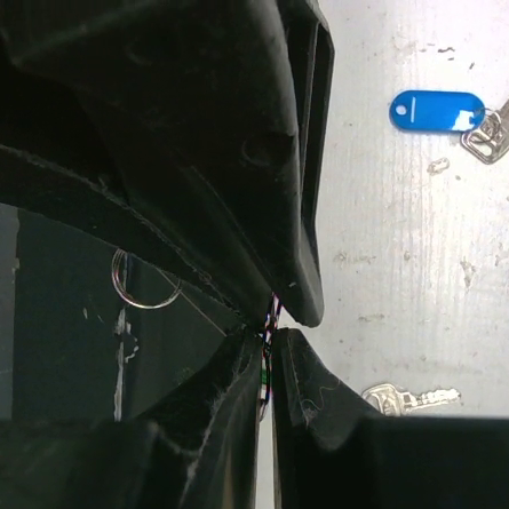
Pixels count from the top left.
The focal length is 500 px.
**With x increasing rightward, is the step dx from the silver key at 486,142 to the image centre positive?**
no

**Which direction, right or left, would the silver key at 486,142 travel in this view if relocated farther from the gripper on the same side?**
right

